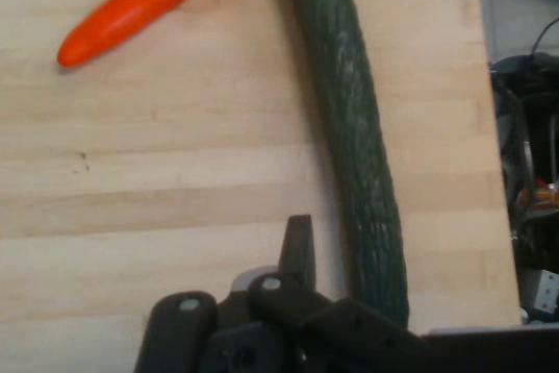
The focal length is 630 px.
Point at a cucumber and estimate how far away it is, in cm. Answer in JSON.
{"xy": [325, 8], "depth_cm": 38.8}
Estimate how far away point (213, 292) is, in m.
0.386
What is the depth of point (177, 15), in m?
0.424
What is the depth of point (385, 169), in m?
0.375
